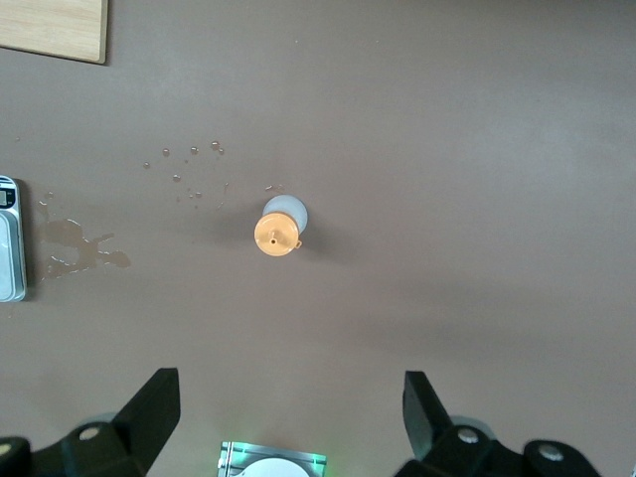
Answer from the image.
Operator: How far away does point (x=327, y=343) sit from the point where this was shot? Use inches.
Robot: 26 in, roughly.
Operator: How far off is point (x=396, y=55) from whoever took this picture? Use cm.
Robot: Roughly 57 cm.
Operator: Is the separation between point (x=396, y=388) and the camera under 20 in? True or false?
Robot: False
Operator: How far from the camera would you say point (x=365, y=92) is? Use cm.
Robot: 58 cm, roughly.
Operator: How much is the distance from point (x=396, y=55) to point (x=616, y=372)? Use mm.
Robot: That's roughly 668 mm.
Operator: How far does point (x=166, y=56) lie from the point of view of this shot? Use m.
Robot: Roughly 0.57 m.
